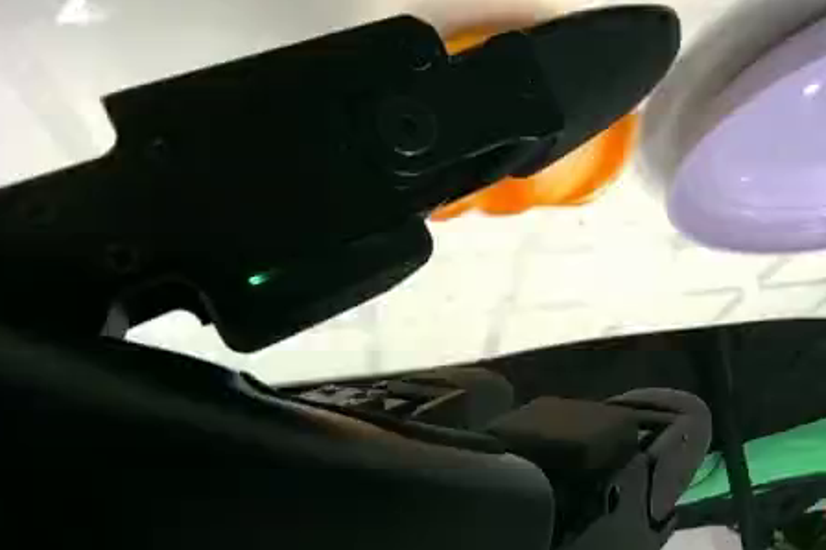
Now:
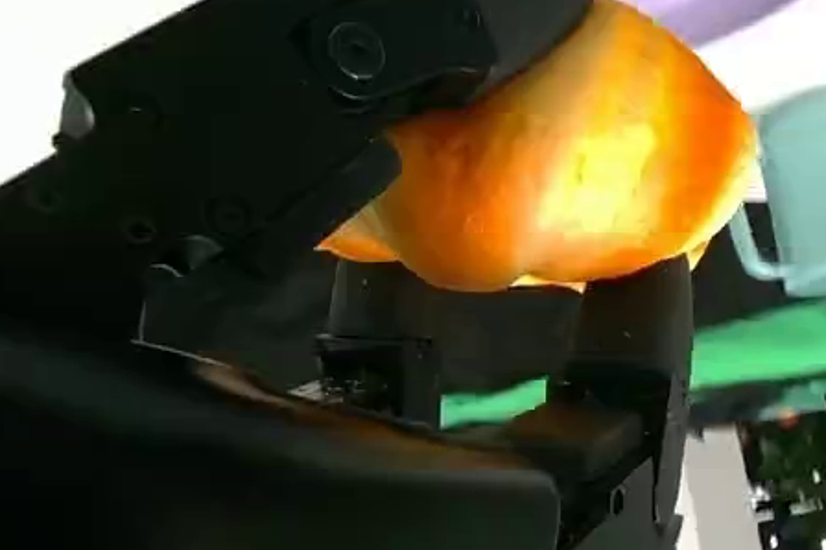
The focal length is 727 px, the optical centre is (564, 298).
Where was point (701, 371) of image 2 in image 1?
[784, 465]
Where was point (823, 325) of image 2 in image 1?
out of view
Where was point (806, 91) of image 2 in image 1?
out of view
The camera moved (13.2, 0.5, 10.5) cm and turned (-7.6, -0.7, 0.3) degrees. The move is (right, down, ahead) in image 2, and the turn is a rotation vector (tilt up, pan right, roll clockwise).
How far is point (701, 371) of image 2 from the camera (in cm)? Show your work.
Same point in image 1: (784, 465)
Lens distortion: small
Without the rotation = (784, 465) rotated by (7.6, 0.7, -0.3) degrees = (790, 365)
Shift in x = 790 - 701 = 89 px
Pixels from centre = 790 - 564 = 226 px
Depth = (focal length * move right - pixels from centre * move ahead) / shift = (727 * 13.2 - 226 * 10.5) / 89 = (9596.4 - 2373) / 89 = 7223.4 / 89 = 81.2 cm
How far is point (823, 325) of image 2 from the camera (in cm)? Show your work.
Same point in image 1: out of view, so can't triangulate
Depth ~ 77.4 cm
